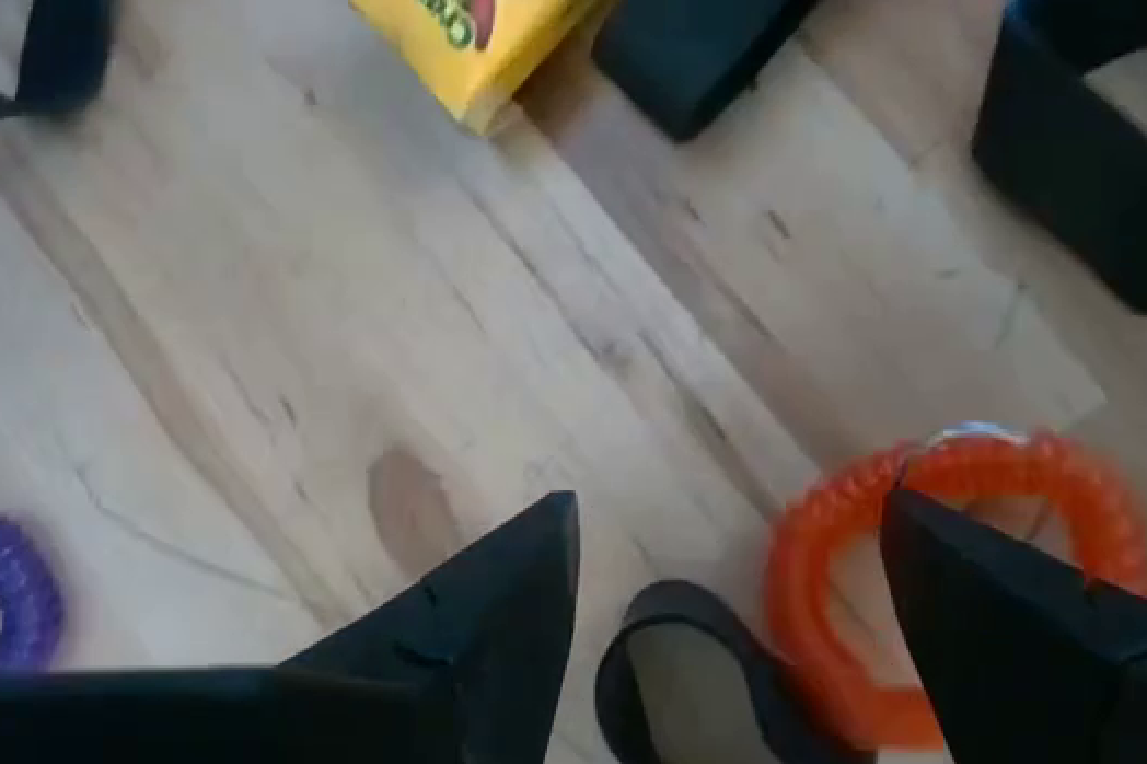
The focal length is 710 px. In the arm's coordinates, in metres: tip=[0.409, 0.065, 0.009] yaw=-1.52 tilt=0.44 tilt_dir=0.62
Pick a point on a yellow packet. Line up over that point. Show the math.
Yellow packet: pixel (471, 42)
Where the gripper would land: (760, 499)
Offset right in the picture: about -0.043 m
Offset up in the picture: about 0.075 m
Picture right, in the arm's axes = (cos(yaw), sin(yaw)) = (cos(-1.52), sin(-1.52)) = (0.051, -0.999)
Picture up, in the arm's axes = (-sin(yaw), cos(yaw)) = (0.999, 0.051)
Move = offset right * picture right + offset up * picture up = -0.043 * (0.051, -0.999) + 0.075 * (0.999, 0.051) = (0.073, 0.047) m
New position = tip + move = (0.409, 0.065) + (0.073, 0.047) = (0.482, 0.112) m
Distance to move = sqrt(0.073^2 + 0.047^2) = 0.087 m
Already lined up (within 0.02 m)? 0.087 >= 0.02, so no
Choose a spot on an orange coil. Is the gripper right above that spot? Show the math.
Orange coil: pixel (972, 467)
Where the gripper would land: (760, 499)
Offset right in the picture: about 0.034 m
Offset up in the picture: about 0.006 m
Picture right, in the arm's axes = (cos(yaw), sin(yaw)) = (cos(-1.52), sin(-1.52)) = (0.051, -0.999)
Picture up, in the arm's axes = (-sin(yaw), cos(yaw)) = (0.999, 0.051)
Move = offset right * picture right + offset up * picture up = 0.034 * (0.051, -0.999) + 0.006 * (0.999, 0.051) = (0.008, -0.034) m
New position = tip + move = (0.409, 0.065) + (0.008, -0.034) = (0.417, 0.031) m
Distance to move = sqrt(0.008^2 + (-0.034)^2) = 0.035 m
Lined up (within 0.02 m)? 0.035 >= 0.02, so no
